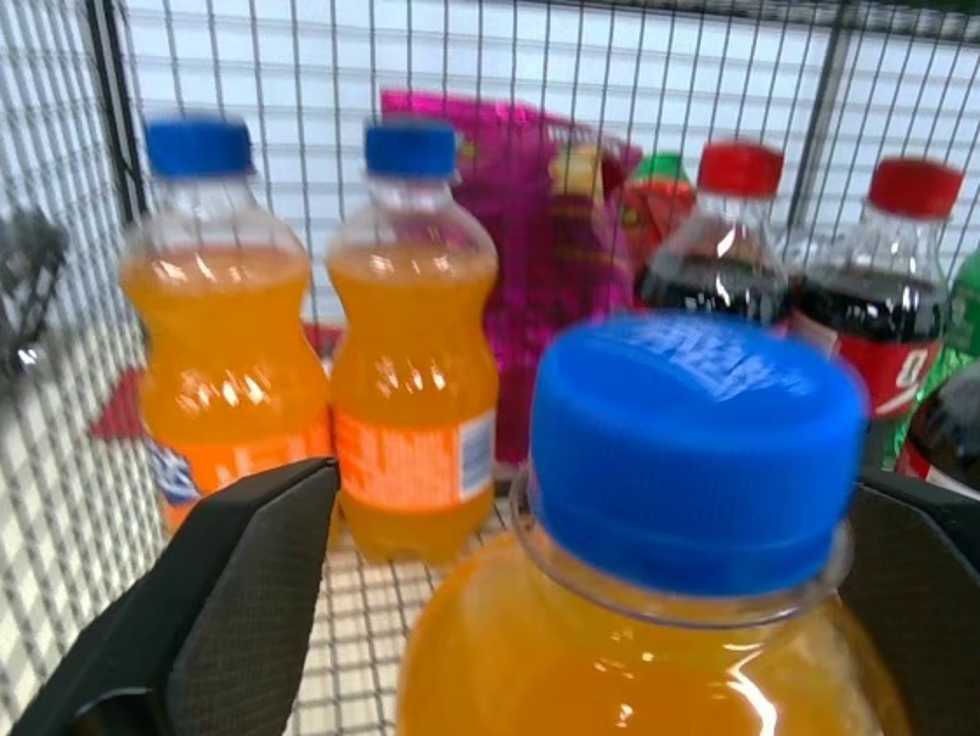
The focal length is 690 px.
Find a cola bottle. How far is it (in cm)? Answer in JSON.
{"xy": [870, 298], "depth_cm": 25.6}
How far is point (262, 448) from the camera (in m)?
0.234
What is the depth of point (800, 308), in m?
0.266
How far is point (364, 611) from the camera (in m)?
0.253
